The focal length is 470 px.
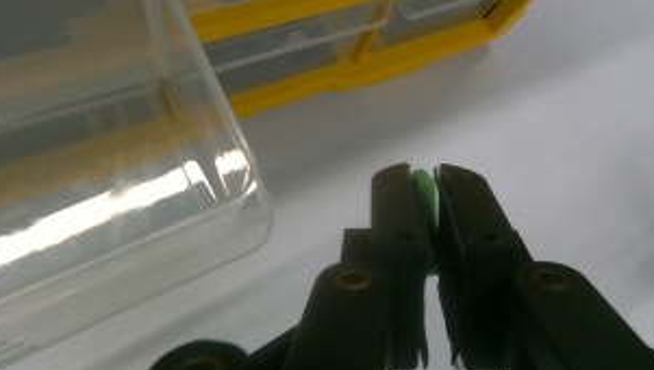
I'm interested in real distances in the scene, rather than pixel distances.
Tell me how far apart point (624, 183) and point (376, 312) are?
403mm

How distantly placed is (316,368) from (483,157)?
325 millimetres

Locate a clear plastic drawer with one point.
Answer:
[61,118]

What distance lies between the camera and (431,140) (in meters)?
0.348

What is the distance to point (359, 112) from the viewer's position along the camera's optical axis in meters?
0.339

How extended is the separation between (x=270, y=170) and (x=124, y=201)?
8.7 centimetres

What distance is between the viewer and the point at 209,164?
30.3 centimetres

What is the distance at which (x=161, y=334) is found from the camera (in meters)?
0.279

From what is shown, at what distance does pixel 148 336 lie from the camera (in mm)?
278

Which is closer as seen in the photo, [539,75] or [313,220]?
[313,220]

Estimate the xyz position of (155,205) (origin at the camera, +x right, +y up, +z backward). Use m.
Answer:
(-0.101, -0.012, -0.294)

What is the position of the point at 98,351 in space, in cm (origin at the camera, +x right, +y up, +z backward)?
(-12.2, -9.0, -27.1)

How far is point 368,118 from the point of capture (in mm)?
340

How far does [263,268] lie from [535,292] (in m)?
0.247

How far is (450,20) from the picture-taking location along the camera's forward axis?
33.6cm

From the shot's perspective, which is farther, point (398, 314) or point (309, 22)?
point (309, 22)

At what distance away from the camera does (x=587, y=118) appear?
388mm

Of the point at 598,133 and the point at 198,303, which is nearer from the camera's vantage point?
the point at 198,303
